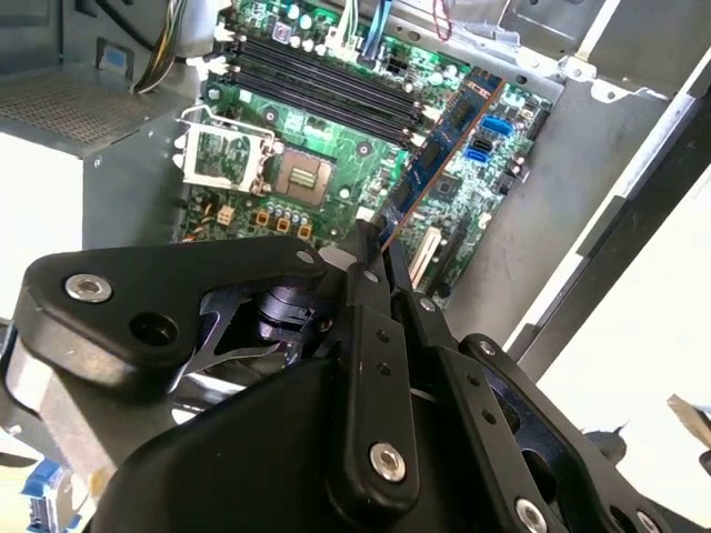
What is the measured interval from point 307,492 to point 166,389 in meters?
0.027

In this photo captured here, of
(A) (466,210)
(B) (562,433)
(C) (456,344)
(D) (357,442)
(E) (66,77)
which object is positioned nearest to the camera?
(D) (357,442)

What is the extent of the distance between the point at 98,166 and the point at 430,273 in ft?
0.876

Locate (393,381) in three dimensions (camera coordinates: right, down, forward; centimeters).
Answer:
(0.7, 2.1, 8.1)

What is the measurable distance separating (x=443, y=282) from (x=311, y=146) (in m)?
0.167

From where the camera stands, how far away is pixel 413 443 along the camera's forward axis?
0.070 meters

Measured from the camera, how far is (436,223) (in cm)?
37.0

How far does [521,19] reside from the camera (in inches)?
12.02

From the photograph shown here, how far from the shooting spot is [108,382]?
2.59 inches

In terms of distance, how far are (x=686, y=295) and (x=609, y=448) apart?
21.3cm

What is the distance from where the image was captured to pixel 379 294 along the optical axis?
0.399 ft

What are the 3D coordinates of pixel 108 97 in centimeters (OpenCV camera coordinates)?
(-16.2, -11.1, 28.7)

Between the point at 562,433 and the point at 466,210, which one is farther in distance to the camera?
the point at 466,210

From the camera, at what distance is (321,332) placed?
11.5 cm

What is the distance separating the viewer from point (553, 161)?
0.991 ft

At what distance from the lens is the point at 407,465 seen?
65mm

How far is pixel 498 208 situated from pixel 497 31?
0.609ft

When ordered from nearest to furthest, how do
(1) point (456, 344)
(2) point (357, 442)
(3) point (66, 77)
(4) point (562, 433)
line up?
(2) point (357, 442) < (4) point (562, 433) < (1) point (456, 344) < (3) point (66, 77)

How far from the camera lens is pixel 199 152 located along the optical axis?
0.346 metres

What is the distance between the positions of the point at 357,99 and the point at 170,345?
283 mm

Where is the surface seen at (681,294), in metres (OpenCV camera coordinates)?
(0.317, 0.028, 0.421)

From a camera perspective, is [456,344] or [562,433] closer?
[562,433]

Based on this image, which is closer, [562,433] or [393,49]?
[562,433]
